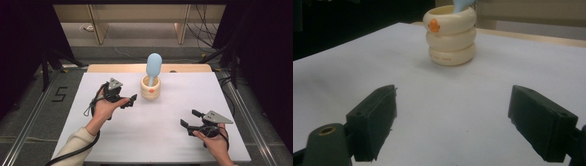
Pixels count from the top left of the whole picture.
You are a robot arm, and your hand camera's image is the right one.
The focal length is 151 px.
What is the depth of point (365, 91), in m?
0.28
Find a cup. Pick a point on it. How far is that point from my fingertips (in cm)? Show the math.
Where the fingertips would meet: pixel (451, 91), depth: about 11.2 cm
Cup: pixel (451, 38), depth: about 27.4 cm
Ahead = object depth - fingertip depth = 27.4 - 11.2 = 16.2 cm
Right of the fingertips: about 1.2 cm
Down from the fingertips: about -8.8 cm
Total distance = sqrt(ahead^2 + right^2 + down^2) = sqrt(16.2^2 + 1.2^2 + (-8.8)^2) = 18.5 cm
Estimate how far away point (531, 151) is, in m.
0.16
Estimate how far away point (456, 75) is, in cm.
28.2
